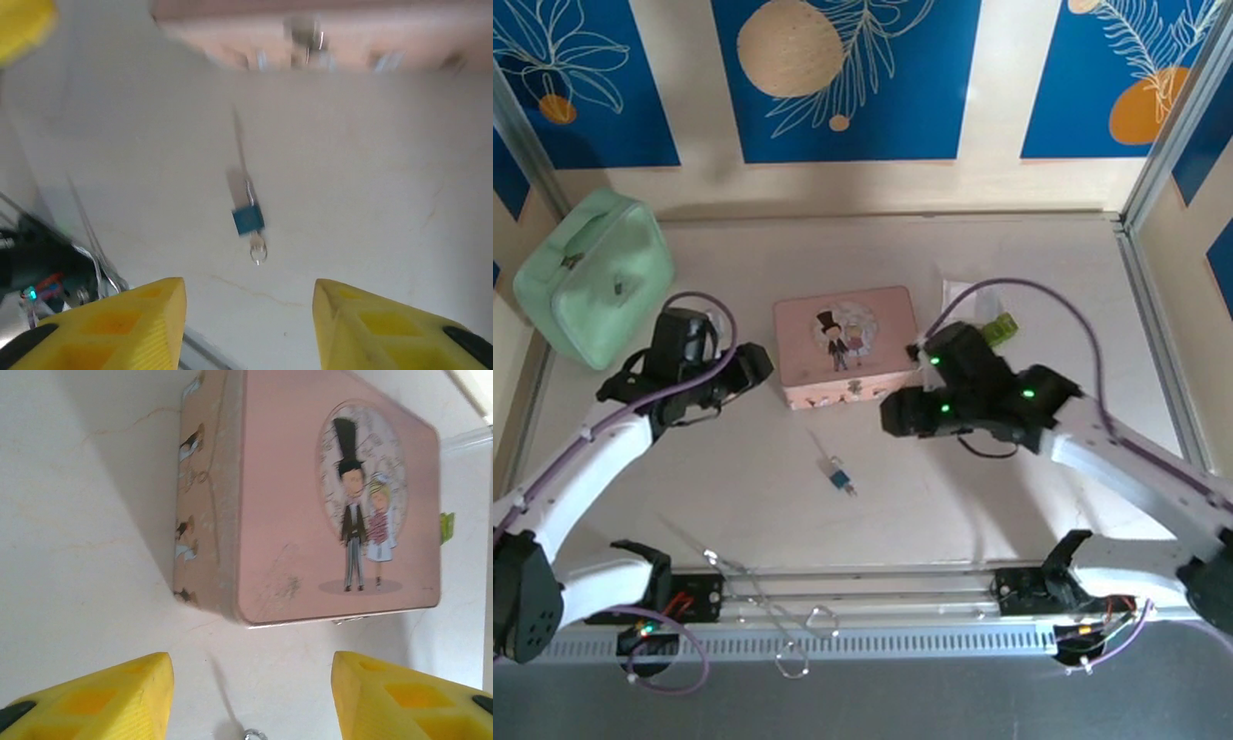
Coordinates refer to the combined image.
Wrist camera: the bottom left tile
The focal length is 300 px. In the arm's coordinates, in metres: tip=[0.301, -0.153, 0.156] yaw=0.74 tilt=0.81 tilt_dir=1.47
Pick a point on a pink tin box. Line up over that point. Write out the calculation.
Pink tin box: at (332, 501)
Going straight down, the gripper lands at: (125, 618)
Offset right in the picture ≈ 0.113 m
Offset up in the picture ≈ 0.077 m
Picture right, in the arm's axes = (cos(yaw), sin(yaw)) = (cos(0.74), sin(0.74)) = (0.738, 0.674)
Picture up, in the arm's axes = (-sin(yaw), cos(yaw)) = (-0.674, 0.738)
Move = offset right * picture right + offset up * picture up = 0.113 * (0.738, 0.674) + 0.077 * (-0.674, 0.738) = (0.031, 0.133) m
New position = tip + move = (0.301, -0.153) + (0.031, 0.133) = (0.332, -0.020) m
Length of the move = sqrt(0.031^2 + 0.133^2) = 0.137 m
Lined up before moving (within 0.02 m)? 0.137 >= 0.02, so no
